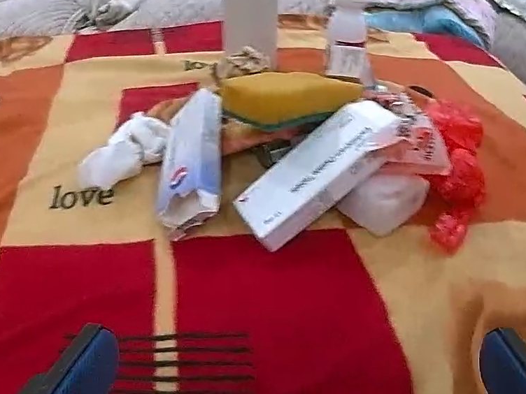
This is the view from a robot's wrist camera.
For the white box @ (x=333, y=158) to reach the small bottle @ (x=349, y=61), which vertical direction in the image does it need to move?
up
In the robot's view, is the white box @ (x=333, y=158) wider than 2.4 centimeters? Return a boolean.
True
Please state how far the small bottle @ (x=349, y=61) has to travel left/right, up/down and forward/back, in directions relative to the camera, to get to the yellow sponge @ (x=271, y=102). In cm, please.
left: 5.9, down: 4.9, back: 5.0
